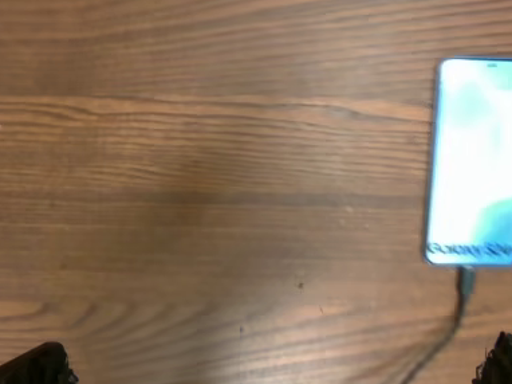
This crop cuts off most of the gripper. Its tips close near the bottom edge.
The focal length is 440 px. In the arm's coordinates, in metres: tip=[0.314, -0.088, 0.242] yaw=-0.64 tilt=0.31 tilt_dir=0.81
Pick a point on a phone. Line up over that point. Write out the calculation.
Phone: pixel (489, 87)
Where the gripper would land: (270, 211)
Gap right in the image ≈ 0.163 m
Gap up in the image ≈ 0.095 m
Image right, in the arm's axes = (cos(yaw), sin(yaw)) = (cos(-0.64), sin(-0.64)) = (0.802, -0.597)
Image up, in the arm's axes = (-sin(yaw), cos(yaw)) = (0.597, 0.802)
Move = gap right × image right + gap up × image up = 0.163 × (0.802, -0.597) + 0.095 × (0.597, 0.802) = (0.187, -0.021) m
Goal = tip + move = (0.314, -0.088) + (0.187, -0.021) = (0.501, -0.109) m
Length of the move = √(0.187² + (-0.021)²) = 0.188 m
Lined up before moving (within 0.02 m)? 0.188 ≥ 0.02, so no
